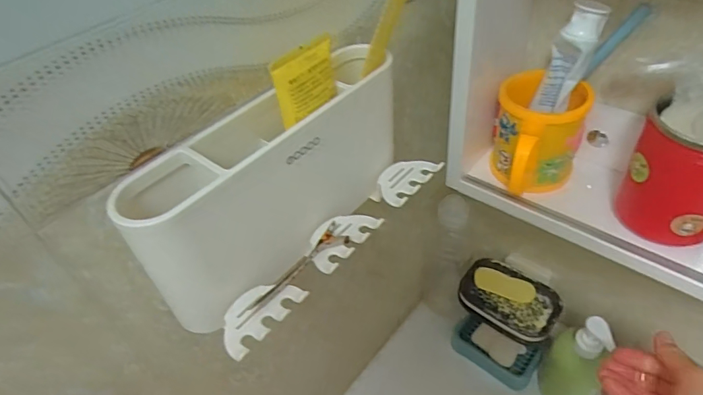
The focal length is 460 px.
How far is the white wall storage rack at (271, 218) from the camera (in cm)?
32.2
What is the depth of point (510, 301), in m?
0.64
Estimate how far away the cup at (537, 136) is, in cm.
45.1
